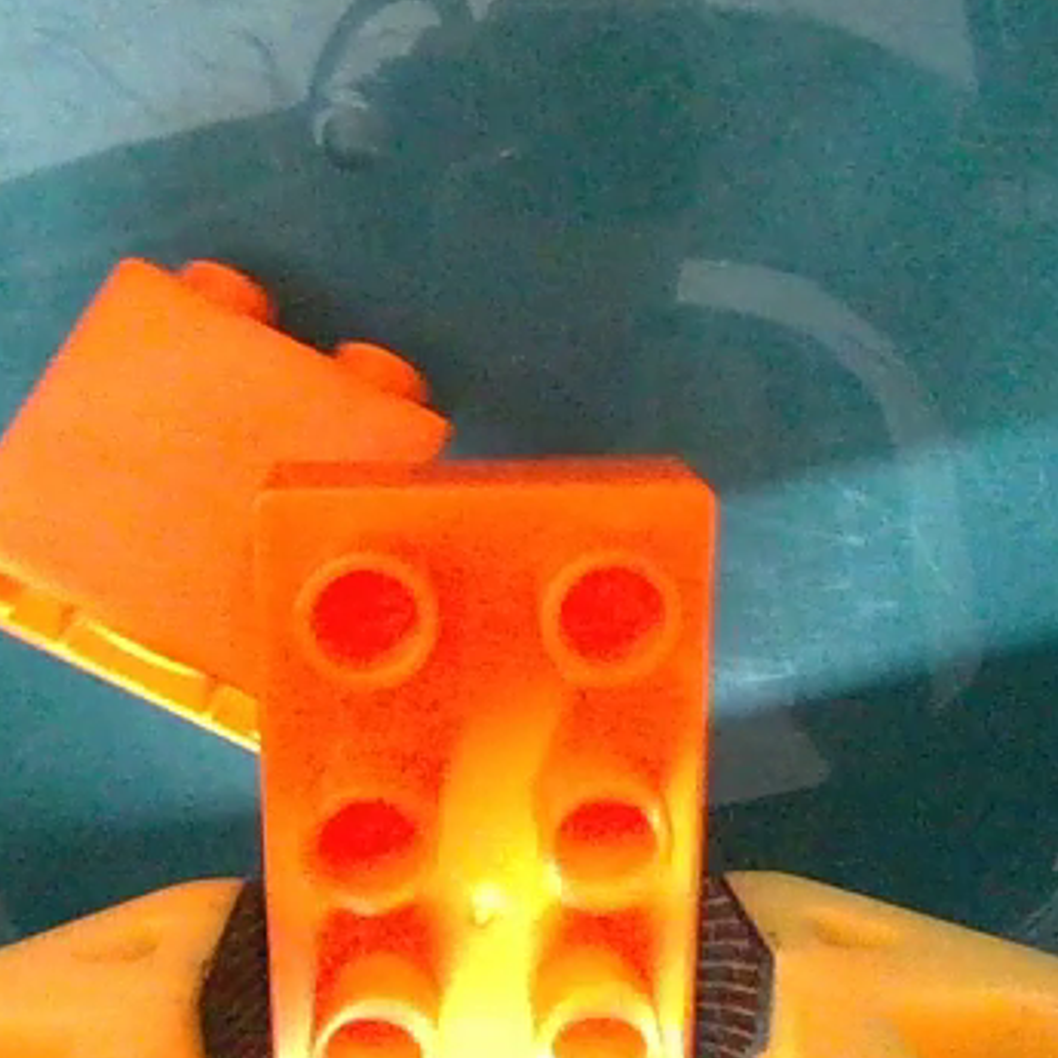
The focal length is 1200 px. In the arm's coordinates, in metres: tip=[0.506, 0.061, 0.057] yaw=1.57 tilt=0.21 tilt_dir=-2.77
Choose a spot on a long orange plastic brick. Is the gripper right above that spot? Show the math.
Long orange plastic brick: pixel (479, 725)
Going straight down, the gripper lands at: (487, 933)
Gap right in the image ~ 0.000 m
Gap up in the image ~ 0.022 m
Image right, in the arm's axes = (cos(yaw), sin(yaw)) = (cos(1.57), sin(1.57)) = (0.001, 1.000)
Image up, in the arm's axes = (-sin(yaw), cos(yaw)) = (-1.000, 0.001)
Move = gap right * image right + gap up * image up = 0.000 * (0.001, 1.000) + 0.022 * (-1.000, 0.001) = (-0.022, 0.000) m
New position = tip + move = (0.506, 0.061) + (-0.022, 0.000) = (0.484, 0.061) m
Length of the move = sqrt((-0.022)**2 + 0.000**2) = 0.022 m
Lined up (within 0.02 m)? 0.022 >= 0.02, so no
